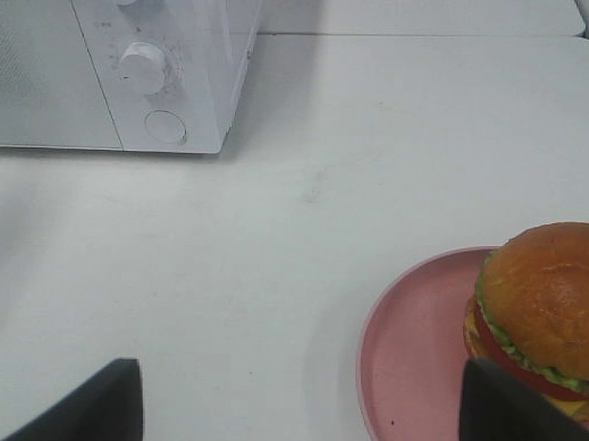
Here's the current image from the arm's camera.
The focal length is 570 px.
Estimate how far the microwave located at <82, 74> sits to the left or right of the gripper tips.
Left: 6.9 inches

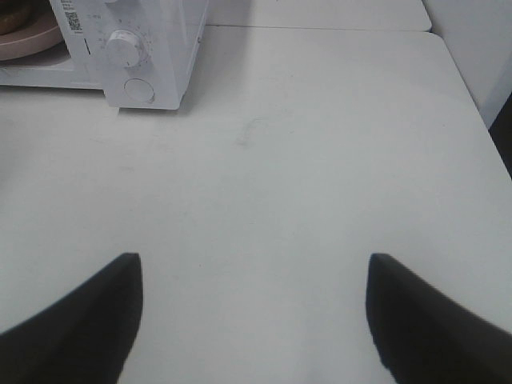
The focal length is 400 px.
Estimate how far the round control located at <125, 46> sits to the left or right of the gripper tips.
Left: 5.3 inches

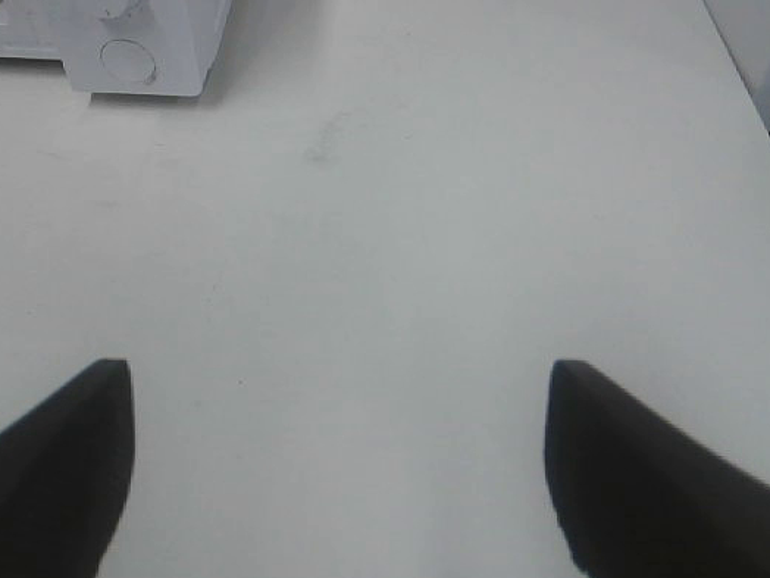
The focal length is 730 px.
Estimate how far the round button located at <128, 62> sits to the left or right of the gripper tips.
Left: 5.4 inches

